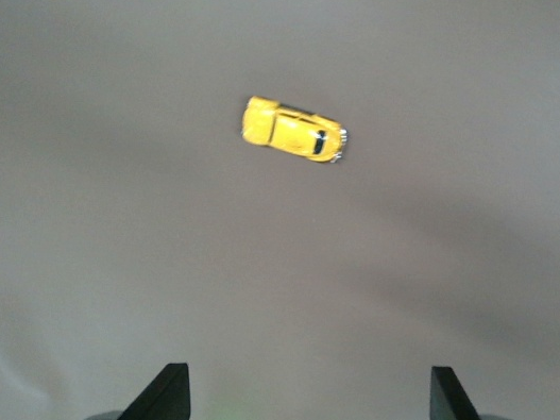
| true length of the yellow beetle car at pixel (291, 130) (millimeters) | 106 |
| the yellow beetle car at pixel (291, 130) measured width (millimeters) | 47 |
| the yellow beetle car at pixel (291, 130) depth estimate (millimeters) | 407 |
